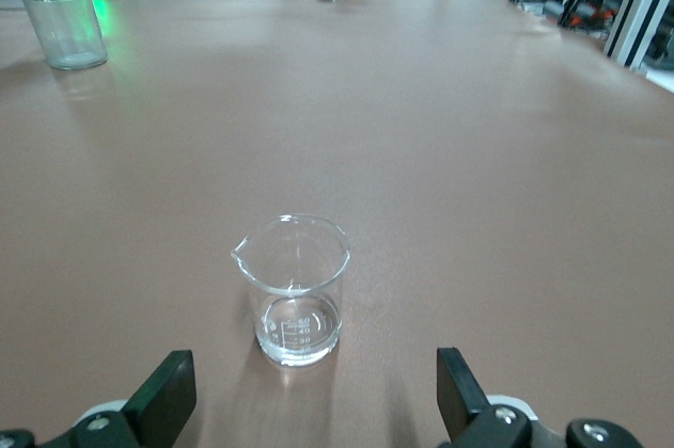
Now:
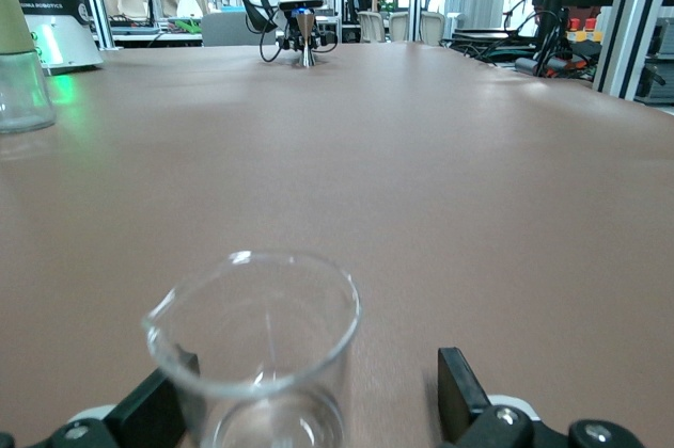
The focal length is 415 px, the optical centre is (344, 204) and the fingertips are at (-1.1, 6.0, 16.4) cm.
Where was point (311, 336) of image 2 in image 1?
[322, 263]
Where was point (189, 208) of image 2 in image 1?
[230, 157]
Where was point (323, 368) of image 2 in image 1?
[328, 284]
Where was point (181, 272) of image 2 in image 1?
[229, 212]
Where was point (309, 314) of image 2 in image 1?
[322, 249]
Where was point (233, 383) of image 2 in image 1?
[276, 287]
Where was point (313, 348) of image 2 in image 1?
[322, 271]
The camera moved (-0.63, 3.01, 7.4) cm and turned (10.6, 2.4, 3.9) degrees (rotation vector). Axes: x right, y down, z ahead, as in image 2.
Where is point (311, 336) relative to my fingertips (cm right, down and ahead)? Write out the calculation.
In image 1: (322, 263)
Lens distortion: small, but the parallax is too slight for a reliable depth
Depth by eye: about 17.3 cm
Right of the camera = (x - centre x) * depth / focal length = (311 - 344) * 17.3 / 415 = -1.4 cm
Down from the camera = (y - centre y) * depth / focal length = (336 - 204) * 17.3 / 415 = 5.5 cm
From the fingertips = (right, down, depth) - fingertips = (-1.4, 5.5, 17.3) - (-1.1, 6.0, 16.4) = (-0.3, -0.5, 0.9) cm
Would closing now pinch that exact spot? maybe
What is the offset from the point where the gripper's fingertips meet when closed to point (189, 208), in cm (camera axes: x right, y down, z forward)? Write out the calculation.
In image 1: (230, 157)
Lens distortion: small
Corrected for the turn = (230, 157) rotated by (-10.6, -2.4, -3.9) degrees = (211, 242)
Shift in y = 242 - 208 = 34 px
Pixels from centre = 242 - 204 = 38 px
Depth = (focal length * move down - pixels from centre * move ahead) / shift = (415 * 3.01 - 38 * 7.4) / 34 = (1249.15 - 281.2) / 34 = 967.95 / 34 = 28.5 cm
Right of the camera = (x - centre x) * depth / focal length = (189 - 344) * 28.5 / 415 = -10.6 cm
Down from the camera = (y - centre y) * depth / focal length = (208 - 204) * 28.5 / 415 = 0.3 cm
From the fingertips = (right, down, depth) - fingertips = (-10.6, 0.3, 28.5) - (-1.1, 6.0, 16.4) = (-9.5, -5.7, 12.1) cm
Would closing now pinch that exact spot? no
